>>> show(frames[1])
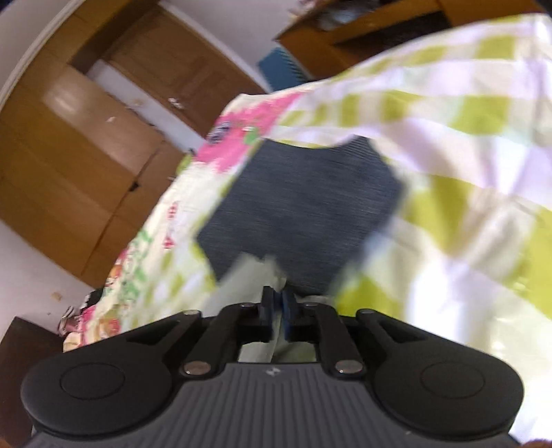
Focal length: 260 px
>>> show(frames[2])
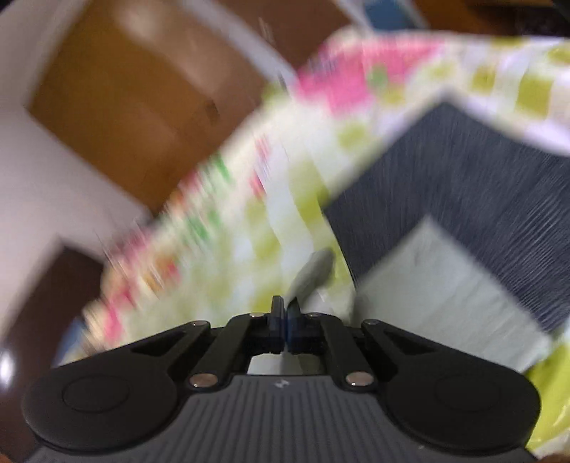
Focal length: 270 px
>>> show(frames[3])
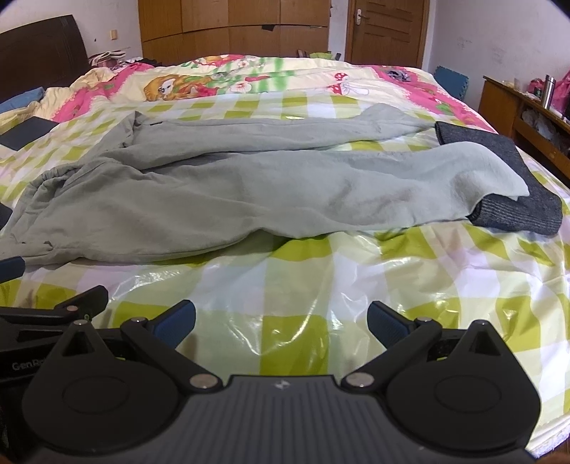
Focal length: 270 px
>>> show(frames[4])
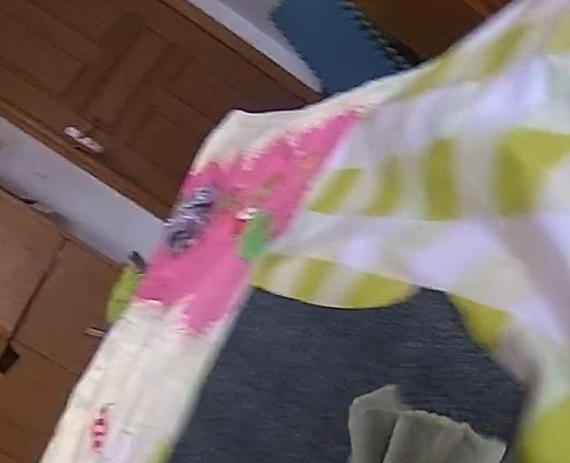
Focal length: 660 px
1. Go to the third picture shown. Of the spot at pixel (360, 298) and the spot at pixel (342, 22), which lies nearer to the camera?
the spot at pixel (360, 298)
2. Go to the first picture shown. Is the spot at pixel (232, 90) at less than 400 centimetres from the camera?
yes
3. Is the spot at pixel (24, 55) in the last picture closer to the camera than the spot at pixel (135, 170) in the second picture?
no
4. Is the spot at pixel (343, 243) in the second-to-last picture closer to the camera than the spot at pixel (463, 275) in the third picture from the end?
no
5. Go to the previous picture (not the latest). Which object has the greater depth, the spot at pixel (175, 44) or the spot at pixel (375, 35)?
the spot at pixel (375, 35)
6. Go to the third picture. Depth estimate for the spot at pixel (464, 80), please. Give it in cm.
around 167.1 centimetres
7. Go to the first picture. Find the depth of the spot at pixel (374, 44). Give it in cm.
around 91.7 centimetres
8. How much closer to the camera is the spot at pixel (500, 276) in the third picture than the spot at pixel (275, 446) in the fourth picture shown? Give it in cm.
14.8 centimetres
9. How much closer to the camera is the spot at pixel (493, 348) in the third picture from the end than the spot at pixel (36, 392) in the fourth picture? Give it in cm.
217.1 centimetres
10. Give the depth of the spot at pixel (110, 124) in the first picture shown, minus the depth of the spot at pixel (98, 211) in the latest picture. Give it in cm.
-114.3 centimetres
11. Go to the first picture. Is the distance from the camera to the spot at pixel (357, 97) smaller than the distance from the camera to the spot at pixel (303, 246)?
no
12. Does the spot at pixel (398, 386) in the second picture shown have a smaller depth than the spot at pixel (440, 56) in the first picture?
yes
